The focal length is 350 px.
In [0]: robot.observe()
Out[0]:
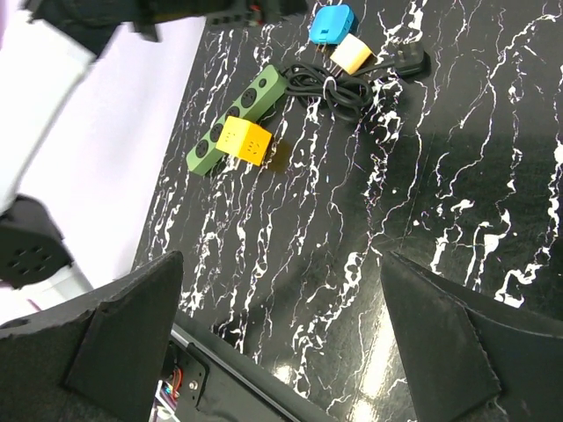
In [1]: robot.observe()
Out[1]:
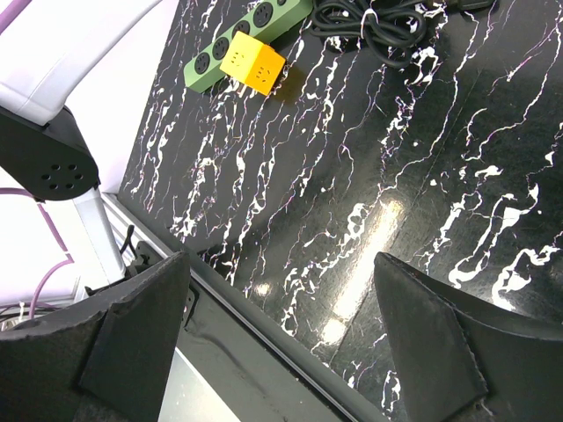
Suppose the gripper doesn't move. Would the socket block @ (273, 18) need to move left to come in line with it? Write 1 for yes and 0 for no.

0

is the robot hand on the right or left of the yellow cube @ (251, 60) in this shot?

right

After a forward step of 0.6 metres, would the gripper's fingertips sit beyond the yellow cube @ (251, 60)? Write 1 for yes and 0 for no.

1

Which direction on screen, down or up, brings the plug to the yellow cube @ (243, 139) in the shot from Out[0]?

down

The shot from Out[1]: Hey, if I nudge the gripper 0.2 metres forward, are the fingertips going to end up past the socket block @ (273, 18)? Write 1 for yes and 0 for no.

0

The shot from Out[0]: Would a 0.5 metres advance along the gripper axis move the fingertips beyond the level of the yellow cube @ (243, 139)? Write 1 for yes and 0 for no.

1

